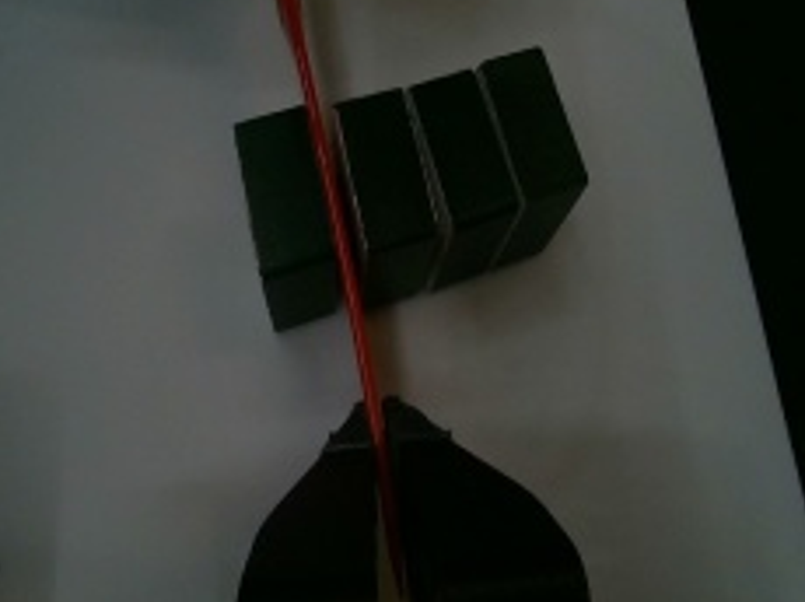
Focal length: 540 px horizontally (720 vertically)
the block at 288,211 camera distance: 0.14 meters
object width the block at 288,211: 0.02 meters
